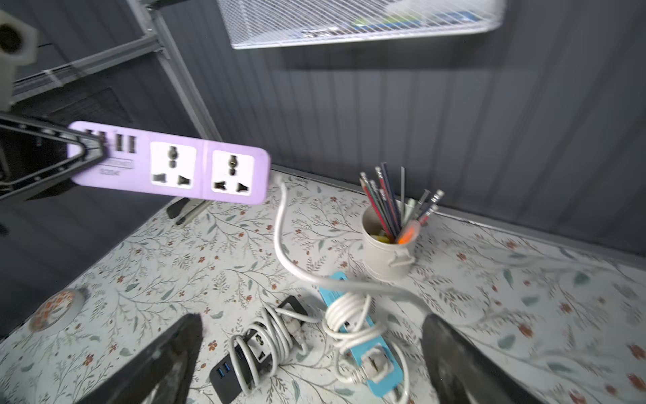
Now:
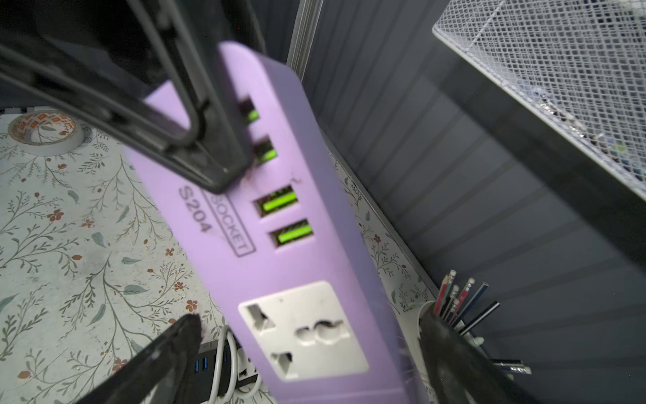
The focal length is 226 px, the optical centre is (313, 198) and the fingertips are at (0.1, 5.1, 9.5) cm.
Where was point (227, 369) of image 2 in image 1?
[245, 362]
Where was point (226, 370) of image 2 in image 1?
[244, 362]
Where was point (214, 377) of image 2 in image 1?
[236, 372]
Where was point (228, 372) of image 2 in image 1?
[247, 363]
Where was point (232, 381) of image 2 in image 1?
[252, 369]
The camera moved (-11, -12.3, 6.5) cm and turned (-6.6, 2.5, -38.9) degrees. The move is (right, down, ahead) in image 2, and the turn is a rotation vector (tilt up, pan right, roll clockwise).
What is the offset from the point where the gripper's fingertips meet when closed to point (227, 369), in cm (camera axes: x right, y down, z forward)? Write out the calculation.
In image 1: (245, 362)
Lens distortion: small
With the camera's turn undone = (245, 362) rotated by (6.6, -2.5, 38.9) degrees = (162, 253)
Parallax in y = 253 - 369 = -116 px
Pixels from centre = 253 - 198 = 55 px
Depth = (focal length · move down - pixels from centre · move ahead) / parallax = (226 · (-12.3) - 55 · 6.5) / (-116) = (-2779.8 - 357.5) / (-116) = -3137.3 / (-116) = 27.0 cm
Right of the camera ≈ -10.2 cm
Down from the camera ≈ 19.1 cm
Offset = (right, down, depth) - fingertips = (-10.2, 19.1, 27.0) - (0.1, 5.1, 9.5) = (-10.3, 14.0, 17.5) cm
Between the fingers? no
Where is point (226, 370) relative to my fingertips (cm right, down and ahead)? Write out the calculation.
In image 1: (244, 362)
Lens distortion: small
With the camera's turn undone = (244, 362) rotated by (6.6, -2.5, 38.9) degrees = (161, 252)
Parallax in y = 252 - 370 = -118 px
Pixels from centre = 252 - 198 = 54 px
Depth = (focal length · move down - pixels from centre · move ahead) / parallax = (226 · (-12.3) - 54 · 6.5) / (-118) = (-2779.8 - 351) / (-118) = -3130.8 / (-118) = 26.5 cm
Right of the camera ≈ -10.1 cm
Down from the camera ≈ 18.8 cm
Offset = (right, down, depth) - fingertips = (-10.1, 18.8, 26.5) - (0.1, 5.1, 9.5) = (-10.2, 13.7, 17.0) cm
Between the fingers? no
